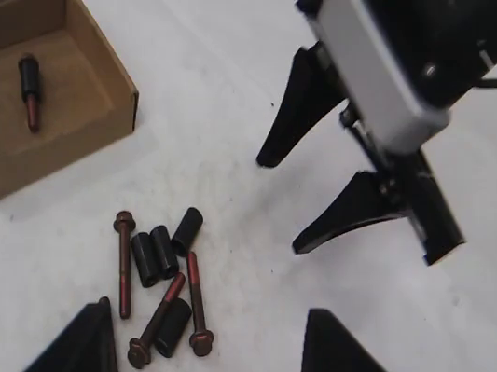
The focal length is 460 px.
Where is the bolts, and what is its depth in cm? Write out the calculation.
Location: (124, 266)
Edges: (124, 211), (124, 319)
Apparent size = 319 - 211 = 108 px
Actual size ≈ 8.0 cm
Distance = focal length * actual size / apparent size = 460 * 8.0 / 108 = 34.1 cm
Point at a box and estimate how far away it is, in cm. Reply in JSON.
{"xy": [64, 140], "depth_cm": 32.9}
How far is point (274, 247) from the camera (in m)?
0.36
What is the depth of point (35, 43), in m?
0.41
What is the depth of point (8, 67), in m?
0.40
